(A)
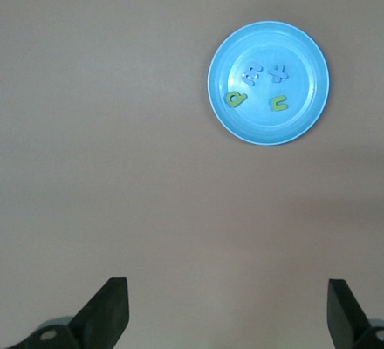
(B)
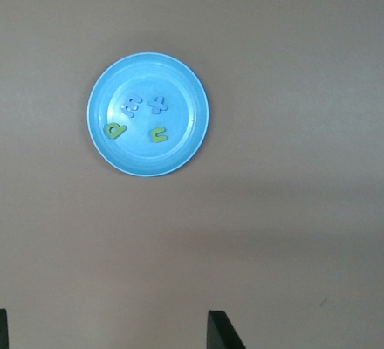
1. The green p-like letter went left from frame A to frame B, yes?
Yes.
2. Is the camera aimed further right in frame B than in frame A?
Yes.
